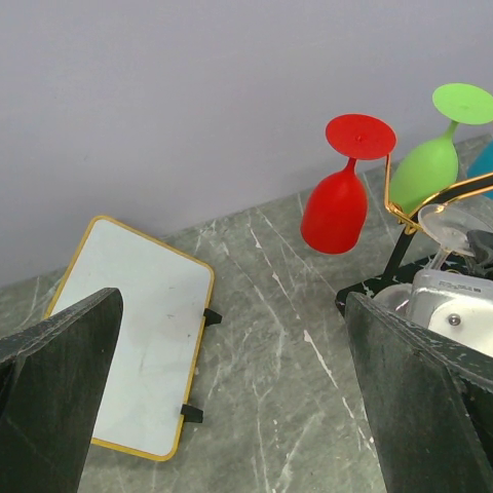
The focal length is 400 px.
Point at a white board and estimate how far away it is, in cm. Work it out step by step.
Location: (165, 285)
Endpoints: (98, 444), (144, 235)
Apparent size = sqrt((144 - 98)^2 + (444 - 235)^2) = 214 px
Physical size ≈ 29.6 cm
Depth = focal length * physical size / apparent size = 400 * 29.6 / 214 = 55.3 cm
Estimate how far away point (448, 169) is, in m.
0.518
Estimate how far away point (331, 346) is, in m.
0.606
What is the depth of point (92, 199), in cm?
63.6
